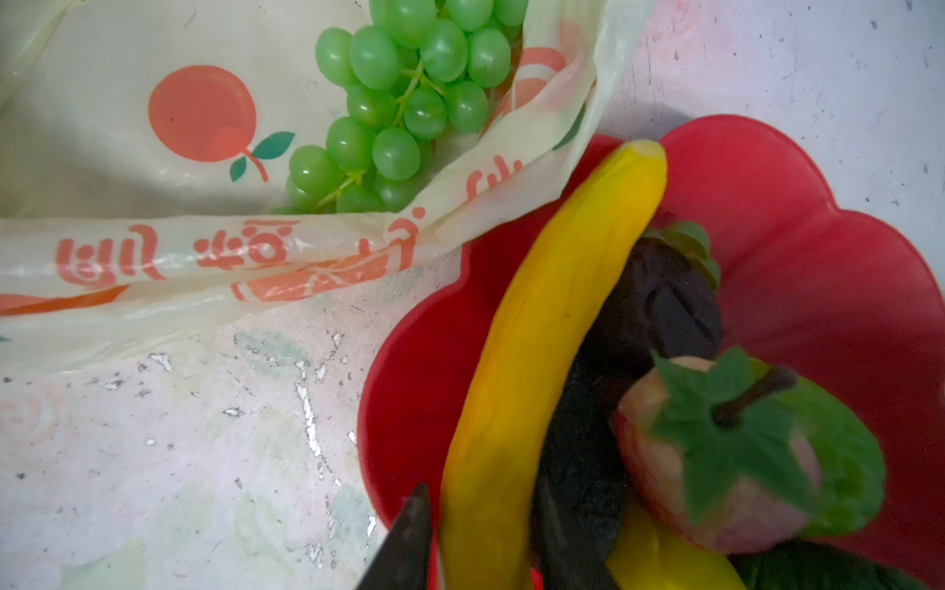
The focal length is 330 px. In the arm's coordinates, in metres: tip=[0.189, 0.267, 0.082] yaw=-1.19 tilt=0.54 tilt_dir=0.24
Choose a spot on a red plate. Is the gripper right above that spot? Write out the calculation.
Red plate: at (832, 304)
Spot straight below the gripper: (464, 426)
Gap right in the picture ≈ 0.178 m
Gap up in the picture ≈ 0.056 m
Picture right, in the arm's axes = (cos(yaw), sin(yaw)) = (cos(-1.19), sin(-1.19)) = (0.372, -0.928)
Picture up, in the arm's axes = (-sin(yaw), cos(yaw)) = (0.928, 0.372)
Move = gap right × picture right + gap up × picture up = 0.178 × (0.372, -0.928) + 0.056 × (0.928, 0.372) = (0.118, -0.144) m
New position = tip + move = (0.189, 0.267) + (0.118, -0.144) = (0.307, 0.123) m
Distance to move = √(0.118² + (-0.144)²) = 0.186 m
Lined up (within 0.02 m)? 0.186 ≥ 0.02, so no
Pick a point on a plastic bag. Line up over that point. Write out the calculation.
Plastic bag: at (123, 273)
Spot straight below the gripper: (464, 426)
Gap right in the picture ≈ -0.105 m
Gap up in the picture ≈ 0.061 m
Picture right, in the arm's axes = (cos(yaw), sin(yaw)) = (cos(-1.19), sin(-1.19)) = (0.372, -0.928)
Picture up, in the arm's axes = (-sin(yaw), cos(yaw)) = (0.928, 0.372)
Move = gap right × picture right + gap up × picture up = -0.105 × (0.372, -0.928) + 0.061 × (0.928, 0.372) = (0.018, 0.120) m
New position = tip + move = (0.189, 0.267) + (0.018, 0.120) = (0.207, 0.387) m
Distance to move = √(0.018² + 0.120²) = 0.121 m
Lined up before the move (within 0.02 m)? 0.121 ≥ 0.02, so no
